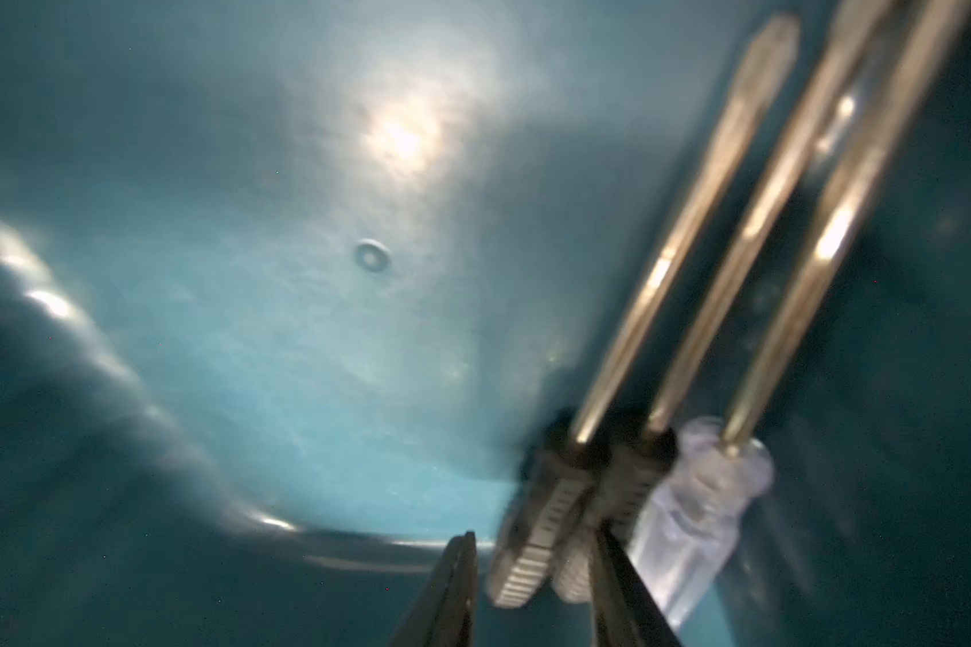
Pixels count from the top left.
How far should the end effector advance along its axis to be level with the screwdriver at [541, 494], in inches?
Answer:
0.3 inches
